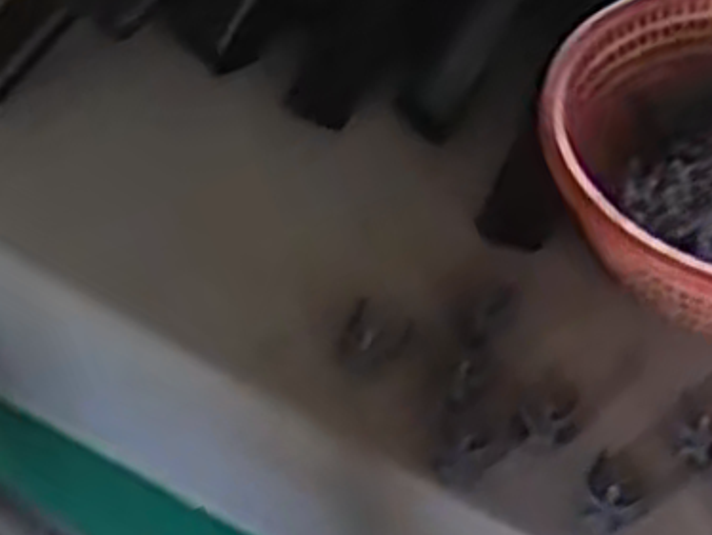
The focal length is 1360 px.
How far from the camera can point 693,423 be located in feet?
2.671

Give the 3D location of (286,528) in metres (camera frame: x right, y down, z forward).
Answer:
(-0.049, 0.183, 0.958)

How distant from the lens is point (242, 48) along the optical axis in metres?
1.048

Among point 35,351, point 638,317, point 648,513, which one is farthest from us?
point 35,351

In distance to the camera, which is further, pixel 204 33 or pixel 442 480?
pixel 204 33

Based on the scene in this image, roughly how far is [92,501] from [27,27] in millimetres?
388

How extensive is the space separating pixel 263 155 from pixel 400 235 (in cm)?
13.8

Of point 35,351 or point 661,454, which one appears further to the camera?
point 35,351

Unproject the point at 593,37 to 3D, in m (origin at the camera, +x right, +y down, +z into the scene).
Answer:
(0.164, -0.159, 0.946)

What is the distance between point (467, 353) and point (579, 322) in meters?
0.086

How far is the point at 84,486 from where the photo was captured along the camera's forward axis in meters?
1.140

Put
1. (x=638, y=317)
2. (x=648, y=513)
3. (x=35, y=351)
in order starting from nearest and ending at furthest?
(x=648, y=513) < (x=638, y=317) < (x=35, y=351)

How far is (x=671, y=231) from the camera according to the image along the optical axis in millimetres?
929

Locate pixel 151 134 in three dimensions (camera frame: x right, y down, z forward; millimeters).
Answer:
(-150, -97, 1041)

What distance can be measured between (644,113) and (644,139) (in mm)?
19

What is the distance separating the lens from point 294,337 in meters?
0.897

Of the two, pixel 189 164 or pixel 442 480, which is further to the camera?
pixel 189 164

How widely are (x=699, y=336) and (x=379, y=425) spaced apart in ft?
0.750

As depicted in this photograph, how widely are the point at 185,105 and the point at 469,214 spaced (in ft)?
0.800

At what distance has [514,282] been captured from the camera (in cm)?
91.9

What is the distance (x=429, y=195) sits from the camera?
0.950 metres

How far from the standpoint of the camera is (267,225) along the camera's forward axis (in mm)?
975

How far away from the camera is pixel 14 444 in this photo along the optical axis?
1.176 meters
